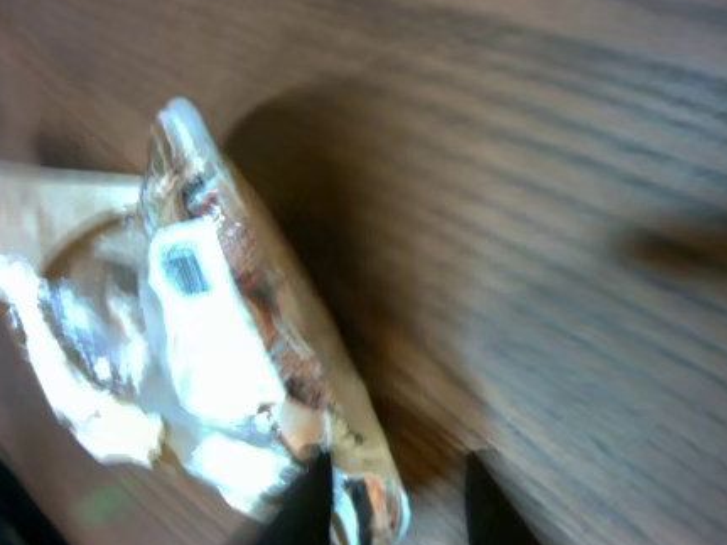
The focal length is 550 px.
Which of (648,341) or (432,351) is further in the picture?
(432,351)

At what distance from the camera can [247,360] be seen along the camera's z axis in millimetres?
134

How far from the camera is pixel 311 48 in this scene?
0.148 m

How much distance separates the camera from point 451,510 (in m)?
0.168

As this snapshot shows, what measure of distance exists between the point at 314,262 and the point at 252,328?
0.047 meters

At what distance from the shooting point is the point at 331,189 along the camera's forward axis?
0.158 m

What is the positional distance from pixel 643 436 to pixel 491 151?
75 millimetres

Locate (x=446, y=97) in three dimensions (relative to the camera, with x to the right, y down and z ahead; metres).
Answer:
(0.020, -0.041, 0.128)

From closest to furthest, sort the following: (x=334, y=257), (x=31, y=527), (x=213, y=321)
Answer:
(x=213, y=321) < (x=334, y=257) < (x=31, y=527)

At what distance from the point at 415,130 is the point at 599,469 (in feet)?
0.316

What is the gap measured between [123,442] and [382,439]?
0.411 feet

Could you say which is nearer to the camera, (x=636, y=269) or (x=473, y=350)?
(x=636, y=269)

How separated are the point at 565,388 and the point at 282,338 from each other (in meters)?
0.070

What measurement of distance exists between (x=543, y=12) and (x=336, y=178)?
2.76 inches

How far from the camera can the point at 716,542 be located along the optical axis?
0.387 ft

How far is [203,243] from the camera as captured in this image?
126 mm

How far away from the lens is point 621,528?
13.2 cm

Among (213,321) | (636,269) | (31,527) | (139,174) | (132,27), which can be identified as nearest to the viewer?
(636,269)

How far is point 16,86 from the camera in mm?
257

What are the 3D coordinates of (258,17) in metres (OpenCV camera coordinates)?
(-0.029, -0.071, 0.156)

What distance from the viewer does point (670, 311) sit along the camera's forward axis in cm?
11.0

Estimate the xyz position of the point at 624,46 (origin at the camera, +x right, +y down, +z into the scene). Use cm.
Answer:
(5.0, -4.4, 10.1)

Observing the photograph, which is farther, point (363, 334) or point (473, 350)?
point (363, 334)
